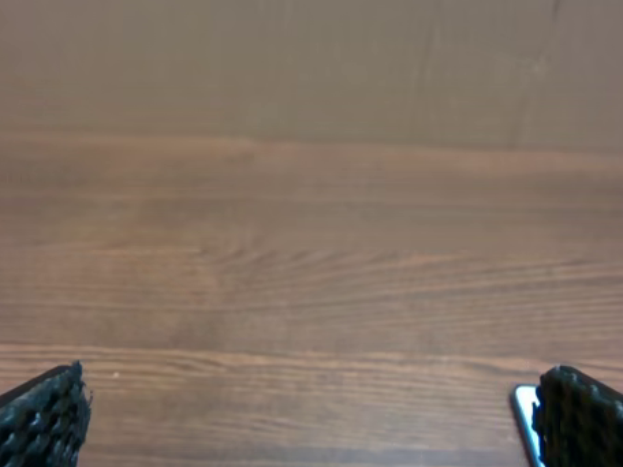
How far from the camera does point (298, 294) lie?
14.79 inches

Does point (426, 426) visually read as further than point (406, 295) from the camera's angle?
No

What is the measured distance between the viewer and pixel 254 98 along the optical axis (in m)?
0.597

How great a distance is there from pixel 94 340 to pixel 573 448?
0.320 metres

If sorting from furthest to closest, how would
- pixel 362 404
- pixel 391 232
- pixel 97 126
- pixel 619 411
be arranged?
pixel 97 126 → pixel 391 232 → pixel 362 404 → pixel 619 411

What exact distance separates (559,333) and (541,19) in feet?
1.337

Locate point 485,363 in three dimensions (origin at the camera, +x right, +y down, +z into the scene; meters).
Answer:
(0.127, 0.095, 0.327)

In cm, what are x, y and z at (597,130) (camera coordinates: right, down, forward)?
(40.4, -14.6, 63.4)

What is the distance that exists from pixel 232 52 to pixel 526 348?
471 mm

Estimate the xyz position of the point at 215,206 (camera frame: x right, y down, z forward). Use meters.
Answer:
(-0.104, -0.029, 0.477)

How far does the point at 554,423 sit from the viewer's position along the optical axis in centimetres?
9.0

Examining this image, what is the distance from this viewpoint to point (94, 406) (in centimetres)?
28.1

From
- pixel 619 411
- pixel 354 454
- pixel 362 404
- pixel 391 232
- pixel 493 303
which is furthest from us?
pixel 391 232

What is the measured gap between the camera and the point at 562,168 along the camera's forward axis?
0.595 meters

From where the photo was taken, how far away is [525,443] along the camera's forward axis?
0.916ft

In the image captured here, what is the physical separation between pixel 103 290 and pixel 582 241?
0.465m

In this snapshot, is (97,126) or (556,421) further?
(97,126)

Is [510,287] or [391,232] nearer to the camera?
[510,287]

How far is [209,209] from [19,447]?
0.412m

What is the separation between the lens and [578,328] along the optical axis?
0.361m

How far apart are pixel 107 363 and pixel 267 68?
41.7 cm

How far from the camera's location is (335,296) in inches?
14.77

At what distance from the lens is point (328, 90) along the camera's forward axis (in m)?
0.594
